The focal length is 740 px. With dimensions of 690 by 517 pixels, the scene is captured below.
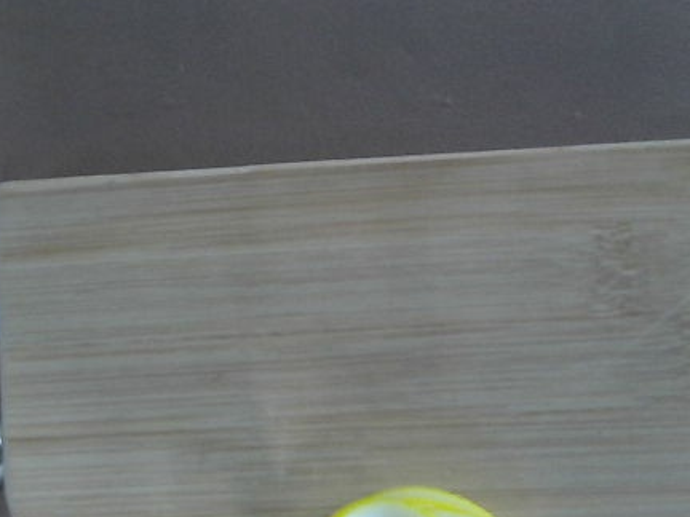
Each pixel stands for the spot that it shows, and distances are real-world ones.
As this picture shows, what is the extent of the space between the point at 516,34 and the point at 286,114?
6.6 centimetres

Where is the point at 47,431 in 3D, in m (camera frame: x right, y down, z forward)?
(-0.076, 0.044, 0.188)

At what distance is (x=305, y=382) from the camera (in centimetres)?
18.7

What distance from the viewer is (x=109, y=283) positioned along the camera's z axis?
18.8 centimetres

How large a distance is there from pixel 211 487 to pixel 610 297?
0.111m

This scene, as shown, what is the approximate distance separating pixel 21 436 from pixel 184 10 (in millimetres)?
122

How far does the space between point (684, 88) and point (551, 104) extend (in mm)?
35

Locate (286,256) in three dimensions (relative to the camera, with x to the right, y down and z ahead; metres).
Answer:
(-0.015, -0.001, 0.187)

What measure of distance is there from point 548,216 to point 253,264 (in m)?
0.075

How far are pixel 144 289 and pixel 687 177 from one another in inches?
5.46

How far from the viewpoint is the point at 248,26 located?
7.98 inches

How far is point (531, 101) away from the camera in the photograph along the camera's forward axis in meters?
0.200

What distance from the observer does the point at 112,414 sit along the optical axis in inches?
7.38

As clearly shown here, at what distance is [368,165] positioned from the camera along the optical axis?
0.186 meters

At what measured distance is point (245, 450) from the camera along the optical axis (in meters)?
0.187

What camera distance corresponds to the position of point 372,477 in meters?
0.186

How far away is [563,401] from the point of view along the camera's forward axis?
18.5 cm

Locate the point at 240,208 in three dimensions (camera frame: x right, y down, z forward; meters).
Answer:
(-0.027, -0.013, 0.187)
